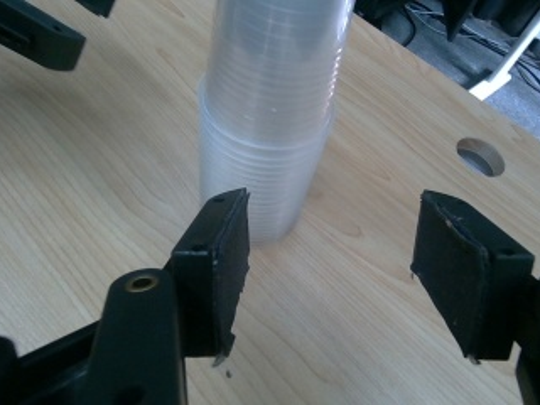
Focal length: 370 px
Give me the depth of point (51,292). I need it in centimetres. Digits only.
21.8
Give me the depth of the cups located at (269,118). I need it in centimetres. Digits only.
16.3
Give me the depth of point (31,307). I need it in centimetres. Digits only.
21.2
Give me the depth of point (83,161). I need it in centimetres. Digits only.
27.2
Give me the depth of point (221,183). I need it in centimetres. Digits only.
20.8
